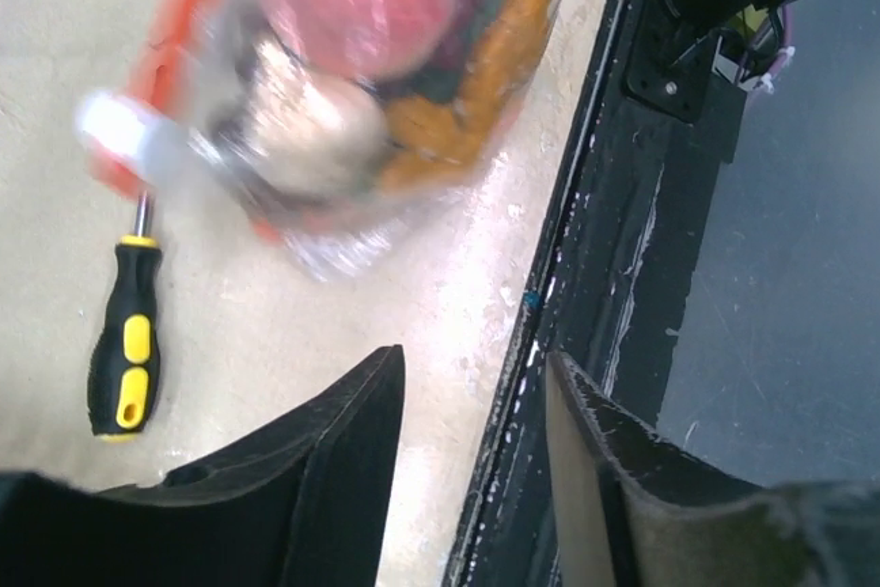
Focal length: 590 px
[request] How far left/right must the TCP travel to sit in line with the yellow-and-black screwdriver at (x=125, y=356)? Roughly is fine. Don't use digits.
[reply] Left one hundred seventy-nine millimetres
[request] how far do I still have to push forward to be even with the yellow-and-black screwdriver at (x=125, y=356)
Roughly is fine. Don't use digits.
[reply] Seventy-six millimetres
